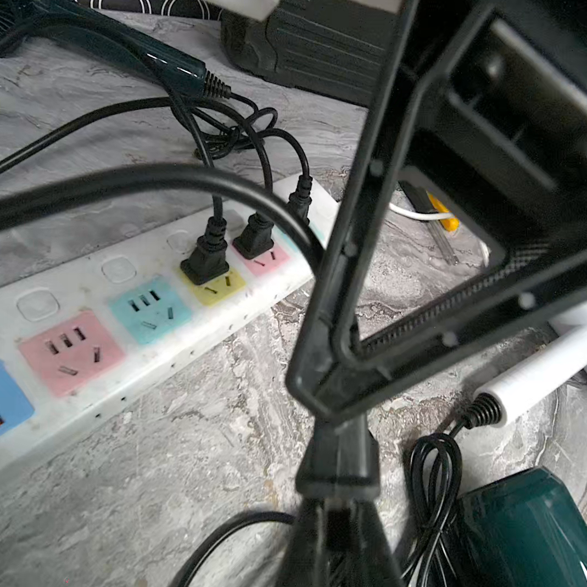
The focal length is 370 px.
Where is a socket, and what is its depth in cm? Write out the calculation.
Pixel: (72, 353)
Endpoints: (56, 325), (89, 380)
Apparent size = √((89 − 56)² + (380 − 325)²) = 64 px
Real size ≈ 3.2 cm
Distance = focal length × real size / apparent size = 370 × 3.2 / 64 = 18.5 cm
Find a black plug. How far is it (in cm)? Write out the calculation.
Pixel: (204, 266)
Endpoints: (193, 283), (224, 235)
Apparent size = √((224 − 193)² + (283 − 235)²) = 57 px
Real size ≈ 3.5 cm
Distance = focal length × real size / apparent size = 370 × 3.5 / 57 = 22.7 cm
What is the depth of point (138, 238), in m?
0.231
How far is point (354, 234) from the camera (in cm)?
7.7
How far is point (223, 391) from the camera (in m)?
0.233
